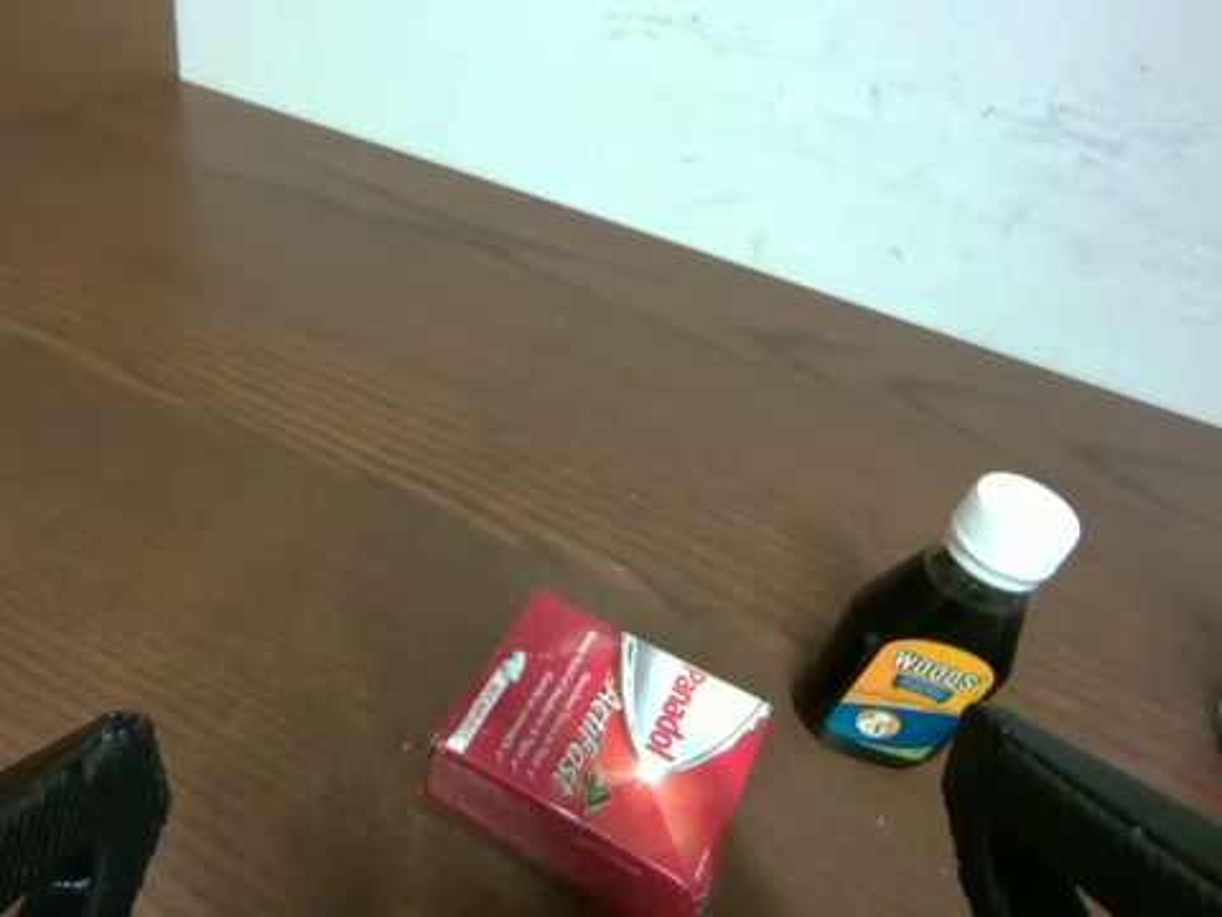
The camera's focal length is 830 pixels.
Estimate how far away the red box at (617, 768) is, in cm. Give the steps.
Physical size ≈ 8.2 cm
Endpoints: (468, 692), (727, 824)
Size in pixels = √((727 − 468)² + (824 − 692)²) = 291 px
Depth = focal length × physical size ÷ size in pixels = 830 × 8.2 ÷ 291 = 23.4 cm
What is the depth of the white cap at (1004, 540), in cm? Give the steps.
Physical size ≈ 3.4 cm
Endpoints: (978, 576), (1046, 486)
Size in pixels = √((1046 − 978)² + (576 − 486)²) = 113 px
Depth = focal length × physical size ÷ size in pixels = 830 × 3.4 ÷ 113 = 25.0 cm
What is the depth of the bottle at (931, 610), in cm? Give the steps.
Physical size ≈ 4.8 cm
Endpoints: (888, 571), (1004, 678)
Size in pixels = √((1004 − 888)² + (678 − 571)²) = 158 px
Depth = focal length × physical size ÷ size in pixels = 830 × 4.8 ÷ 158 = 25.2 cm
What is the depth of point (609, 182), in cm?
61.0
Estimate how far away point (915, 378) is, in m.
0.52
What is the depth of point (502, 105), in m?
0.61
